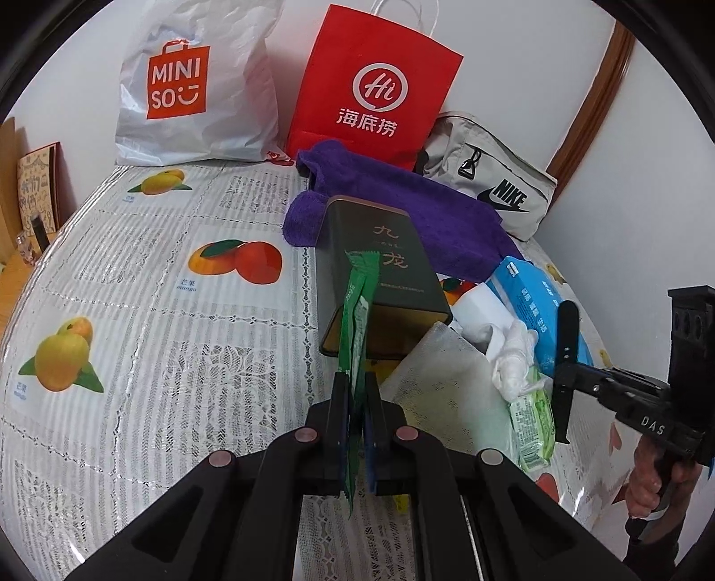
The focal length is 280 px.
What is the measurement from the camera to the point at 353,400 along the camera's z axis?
10.6cm

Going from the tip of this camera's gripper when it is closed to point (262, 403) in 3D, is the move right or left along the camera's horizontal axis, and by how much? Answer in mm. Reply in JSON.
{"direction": "left", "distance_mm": 56}

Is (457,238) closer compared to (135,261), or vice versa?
(135,261)

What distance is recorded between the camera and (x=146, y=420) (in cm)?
11.9

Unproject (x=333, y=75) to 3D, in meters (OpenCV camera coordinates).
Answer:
(-0.028, -0.340, 0.288)

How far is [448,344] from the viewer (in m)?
0.173

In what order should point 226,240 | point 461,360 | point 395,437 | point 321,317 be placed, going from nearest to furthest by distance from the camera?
point 395,437
point 461,360
point 321,317
point 226,240

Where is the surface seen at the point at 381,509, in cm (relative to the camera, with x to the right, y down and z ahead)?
(1.7, 12.0, 13.4)

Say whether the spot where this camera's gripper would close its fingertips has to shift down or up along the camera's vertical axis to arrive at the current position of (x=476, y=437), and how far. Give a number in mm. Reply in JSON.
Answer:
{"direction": "down", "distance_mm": 44}

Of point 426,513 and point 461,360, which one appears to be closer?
point 426,513

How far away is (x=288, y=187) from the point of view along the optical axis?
0.326 metres

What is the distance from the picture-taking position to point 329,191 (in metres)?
0.308

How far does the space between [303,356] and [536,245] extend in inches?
25.77

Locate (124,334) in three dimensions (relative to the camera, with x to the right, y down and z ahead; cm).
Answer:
(-16.1, 1.7, 14.3)

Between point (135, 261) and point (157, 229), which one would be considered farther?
point (157, 229)

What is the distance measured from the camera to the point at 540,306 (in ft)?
0.797

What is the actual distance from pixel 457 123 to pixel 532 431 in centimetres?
49.1

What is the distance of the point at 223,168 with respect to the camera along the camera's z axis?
0.312 meters

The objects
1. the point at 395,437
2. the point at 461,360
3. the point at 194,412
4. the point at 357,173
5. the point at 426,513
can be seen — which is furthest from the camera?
the point at 357,173

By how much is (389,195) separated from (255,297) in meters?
0.283

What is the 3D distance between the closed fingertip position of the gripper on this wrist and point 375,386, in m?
0.026

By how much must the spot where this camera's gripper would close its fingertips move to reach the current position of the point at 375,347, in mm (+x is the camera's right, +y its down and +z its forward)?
(16, -9, 63)

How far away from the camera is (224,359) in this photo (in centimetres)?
16.5

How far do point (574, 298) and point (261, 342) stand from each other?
0.623m

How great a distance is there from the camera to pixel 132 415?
0.380 feet

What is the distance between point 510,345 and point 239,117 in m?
0.381

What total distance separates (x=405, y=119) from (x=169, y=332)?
1.434 feet
